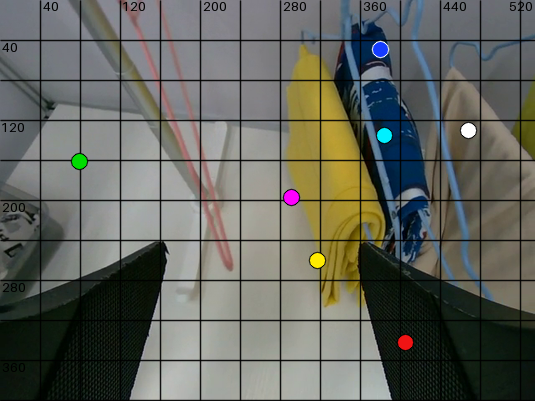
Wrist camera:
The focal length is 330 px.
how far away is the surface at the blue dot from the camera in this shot Approximately 37.8 centimetres
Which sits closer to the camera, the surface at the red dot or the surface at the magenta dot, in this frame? The surface at the red dot
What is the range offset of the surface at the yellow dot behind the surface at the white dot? Approximately 21.3 centimetres
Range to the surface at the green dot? Approximately 73.7 centimetres
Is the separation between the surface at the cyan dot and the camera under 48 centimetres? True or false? True
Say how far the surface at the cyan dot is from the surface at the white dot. Approximately 9.6 centimetres
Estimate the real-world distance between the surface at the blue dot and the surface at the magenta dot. Approximately 29.9 centimetres
